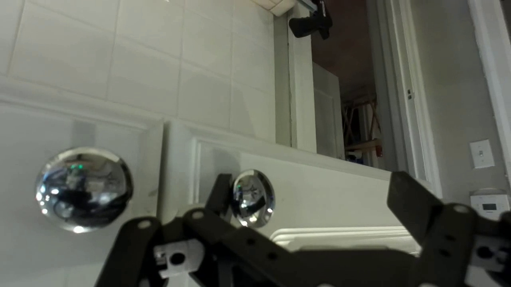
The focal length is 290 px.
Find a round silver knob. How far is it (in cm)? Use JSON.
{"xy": [84, 187], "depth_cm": 10.7}
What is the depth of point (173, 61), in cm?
51.9
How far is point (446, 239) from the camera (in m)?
0.091
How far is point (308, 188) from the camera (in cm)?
21.5
